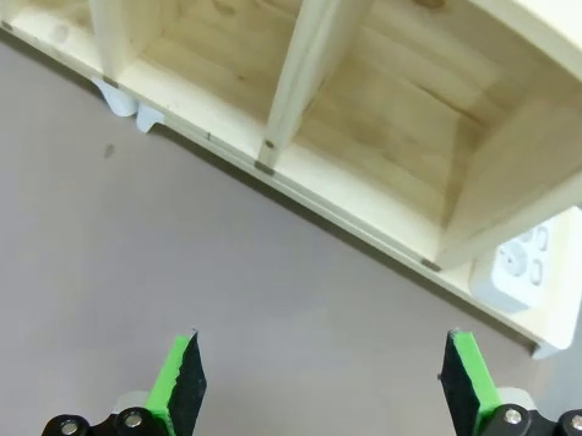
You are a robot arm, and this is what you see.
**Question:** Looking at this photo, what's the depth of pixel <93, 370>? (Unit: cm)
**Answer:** Approximately 38.2 cm.

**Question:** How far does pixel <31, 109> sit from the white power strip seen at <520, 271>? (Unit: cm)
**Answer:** Approximately 57.9 cm.

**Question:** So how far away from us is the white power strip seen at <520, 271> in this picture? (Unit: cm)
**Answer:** Approximately 41.0 cm.

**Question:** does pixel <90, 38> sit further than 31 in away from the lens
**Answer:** No.

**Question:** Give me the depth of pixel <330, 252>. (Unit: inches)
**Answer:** Approximately 18.6 in.

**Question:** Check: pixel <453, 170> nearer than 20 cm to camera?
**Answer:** No.

